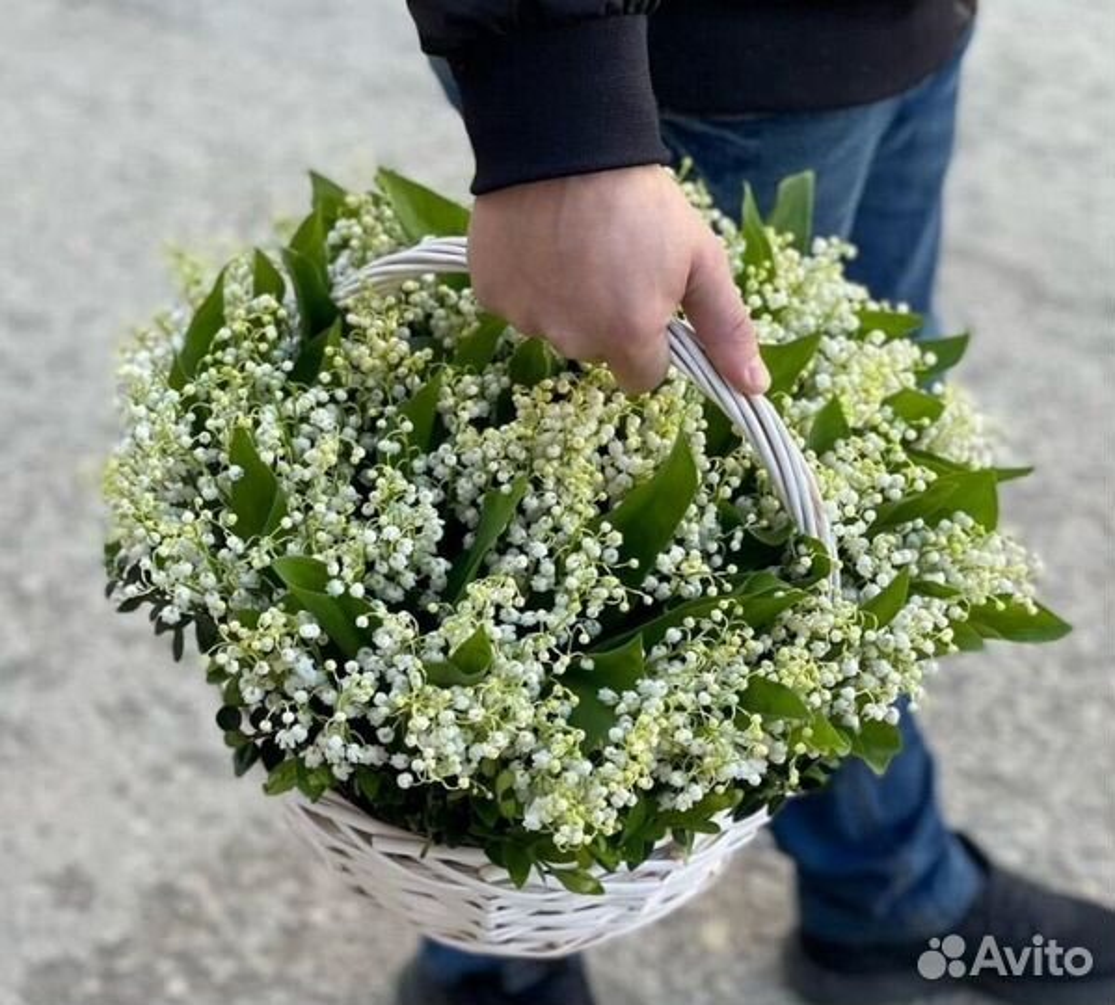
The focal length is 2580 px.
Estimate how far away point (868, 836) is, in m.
1.703
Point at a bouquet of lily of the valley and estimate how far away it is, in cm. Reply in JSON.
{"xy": [546, 544], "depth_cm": 124.1}
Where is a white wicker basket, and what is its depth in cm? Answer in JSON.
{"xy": [470, 875], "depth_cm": 126.9}
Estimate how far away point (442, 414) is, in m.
1.296
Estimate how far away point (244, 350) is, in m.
1.304
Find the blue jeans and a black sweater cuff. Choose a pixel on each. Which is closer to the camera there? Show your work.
Blue jeans: pixel (892, 227), depth ≈ 163.3 cm
Black sweater cuff: pixel (559, 101), depth ≈ 118.5 cm
Comparison: 118.5 < 163.3
Closer: black sweater cuff
